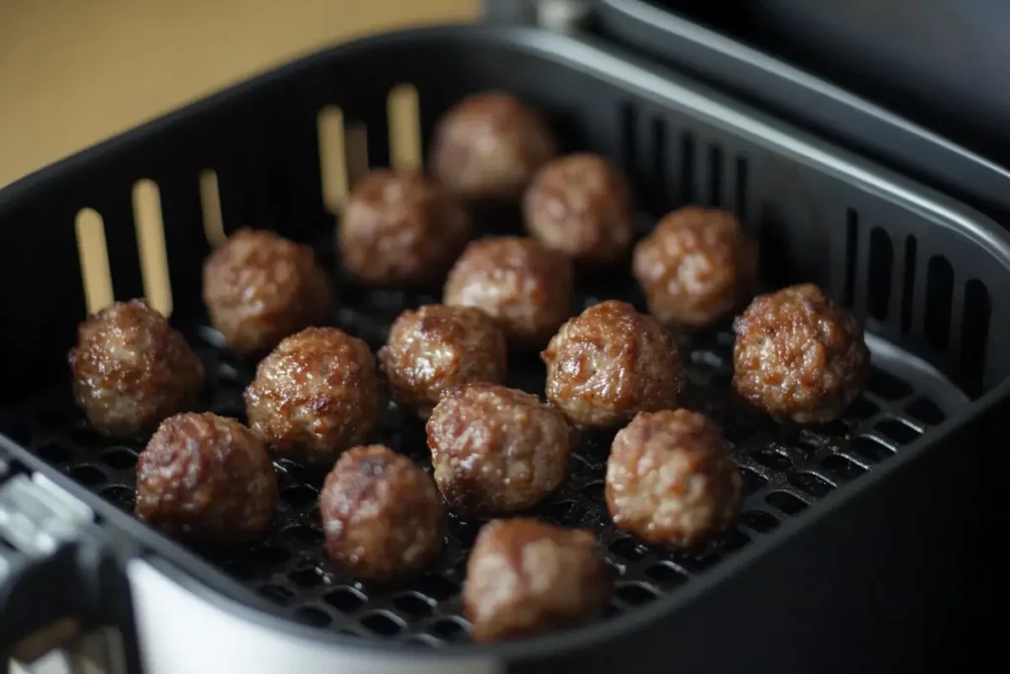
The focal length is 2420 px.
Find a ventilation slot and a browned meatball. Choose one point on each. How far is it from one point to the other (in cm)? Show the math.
Ventilation slot: at (152, 246), depth ≈ 83.1 cm
Browned meatball: at (496, 449), depth ≈ 56.4 cm
Gap across the image ≈ 13.2 cm
Depth gap = 83.1 − 56.4 = 26.7 cm
Straight-line distance = √(gap across the image² + depth gap²) = √(13.2² + 26.7²) = 29.8 cm
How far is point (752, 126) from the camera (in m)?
0.633
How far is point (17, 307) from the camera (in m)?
0.616
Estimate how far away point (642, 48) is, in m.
0.669
